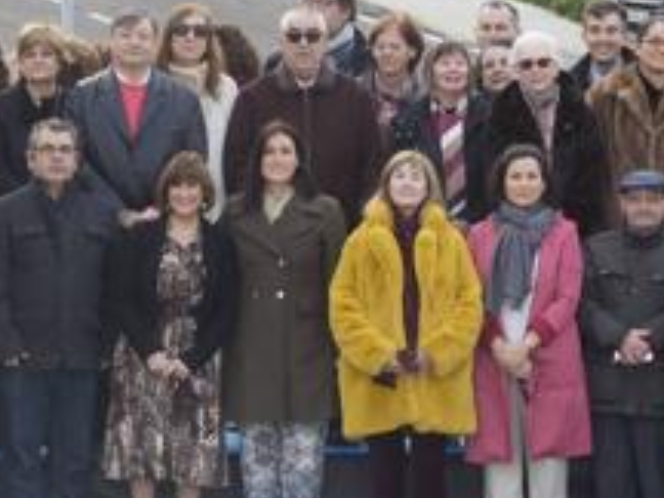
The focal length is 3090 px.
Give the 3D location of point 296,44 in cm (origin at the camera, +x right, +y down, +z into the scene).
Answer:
(-15, -89, 1336)

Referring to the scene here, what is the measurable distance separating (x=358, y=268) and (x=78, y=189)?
124cm

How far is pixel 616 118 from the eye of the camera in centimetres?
1365

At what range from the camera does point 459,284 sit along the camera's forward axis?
12755mm

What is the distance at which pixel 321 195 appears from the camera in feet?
43.4

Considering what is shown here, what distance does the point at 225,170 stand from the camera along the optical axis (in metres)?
13.7

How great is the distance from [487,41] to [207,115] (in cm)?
137

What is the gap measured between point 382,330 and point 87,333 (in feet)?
4.07

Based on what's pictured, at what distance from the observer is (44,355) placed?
42.2ft

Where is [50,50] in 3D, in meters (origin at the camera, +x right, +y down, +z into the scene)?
(-1.23, -0.87, 13.53)

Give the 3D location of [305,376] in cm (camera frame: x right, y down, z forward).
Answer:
(-11, 53, 1287)

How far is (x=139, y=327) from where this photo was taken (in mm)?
12839

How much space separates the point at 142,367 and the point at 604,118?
2386 mm

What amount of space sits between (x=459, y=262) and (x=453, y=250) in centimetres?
6

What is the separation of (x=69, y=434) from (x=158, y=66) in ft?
6.20

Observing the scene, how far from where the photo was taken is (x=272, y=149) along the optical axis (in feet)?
42.4

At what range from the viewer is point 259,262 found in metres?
13.0

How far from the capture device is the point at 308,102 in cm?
1354
